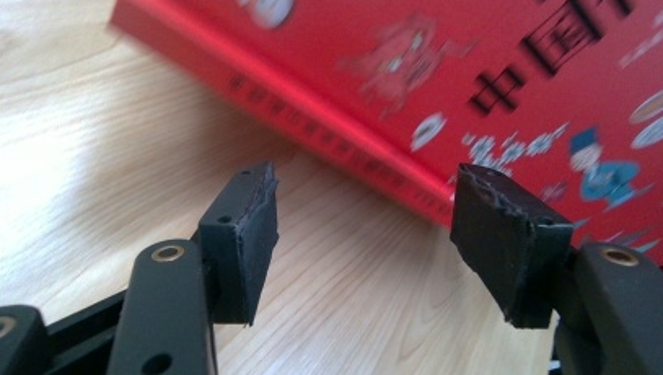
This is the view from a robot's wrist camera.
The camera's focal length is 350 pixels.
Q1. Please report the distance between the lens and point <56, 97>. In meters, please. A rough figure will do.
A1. Estimated at 0.14m.

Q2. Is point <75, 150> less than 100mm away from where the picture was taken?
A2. No.

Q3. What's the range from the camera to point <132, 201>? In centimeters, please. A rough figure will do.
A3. Somewhere near 14cm.

